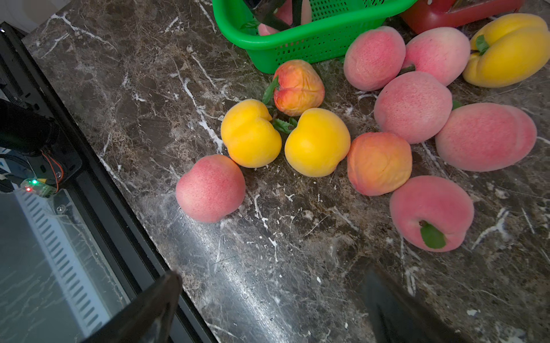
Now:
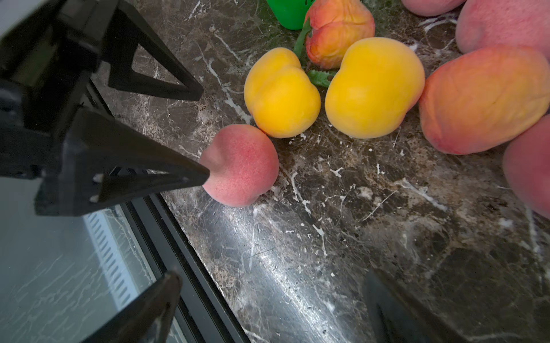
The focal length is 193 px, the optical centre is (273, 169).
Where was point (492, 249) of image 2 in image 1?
[381, 257]
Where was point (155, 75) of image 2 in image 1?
[125, 82]
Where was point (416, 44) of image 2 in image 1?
[351, 107]
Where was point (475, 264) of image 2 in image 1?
[370, 267]
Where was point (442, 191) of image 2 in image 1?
[357, 217]
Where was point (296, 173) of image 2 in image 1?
[258, 195]
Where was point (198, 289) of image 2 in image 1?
hidden
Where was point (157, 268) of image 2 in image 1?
[122, 274]
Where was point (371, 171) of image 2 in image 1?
[313, 199]
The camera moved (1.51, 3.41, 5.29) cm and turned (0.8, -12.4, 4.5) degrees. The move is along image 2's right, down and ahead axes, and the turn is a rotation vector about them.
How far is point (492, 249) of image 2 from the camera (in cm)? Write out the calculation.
Match in image 1: (381, 257)
Lens distortion: small, but non-square pixels can throw off triangulation
Depth by eye ~ 16.1 cm
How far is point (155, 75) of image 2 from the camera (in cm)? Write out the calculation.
Match in image 1: (125, 82)
Lens distortion: small, but non-square pixels can throw off triangulation
Depth by eye ~ 35.1 cm
